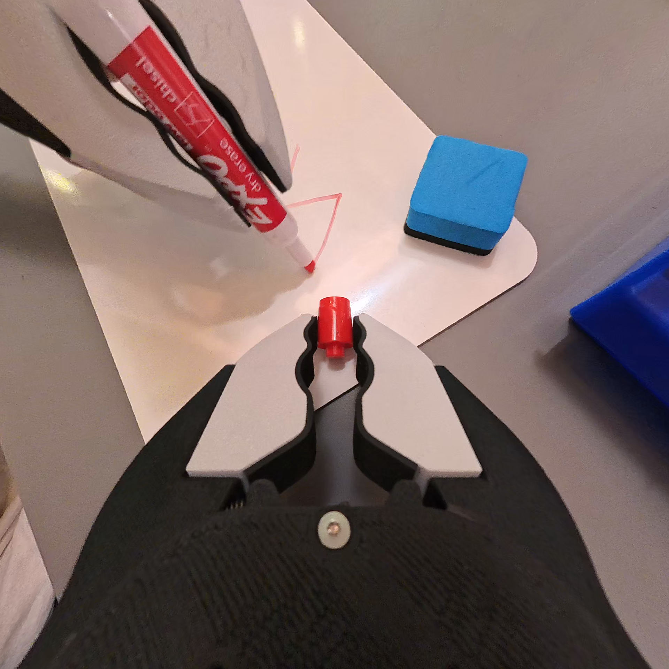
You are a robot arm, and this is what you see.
Operator: How far away does the red-and-white dry-erase marker seen at (x=202, y=144) sit from the point where this was shot?
Robot: roughly 3.7 inches
Operator: How far is point (x=479, y=307) from me, looking through this camera?
Robot: roughly 5.8 inches
Operator: Distance of the red-and-white dry-erase marker seen at (x=202, y=144) relative to the small red cap seen at (x=335, y=325)?
Robot: roughly 3.2 inches
Operator: I want to know how far the small red cap seen at (x=335, y=325) is from the camera.
Robot: roughly 5.1 inches
Operator: Determine whether point (x=57, y=85) or the angular red drawing seen at (x=334, y=220) is closer to the camera.
Robot: point (x=57, y=85)
Operator: Which is at a greater distance from the camera, the whiteboard seen at (x=361, y=108) or point (x=167, y=374)?
Robot: the whiteboard seen at (x=361, y=108)
Operator: How far back from point (x=120, y=496) is point (x=196, y=381) along the optical axis?
Robot: roughly 3.5 inches
Operator: Depth to point (x=667, y=663), please.
Robot: roughly 4.2 inches
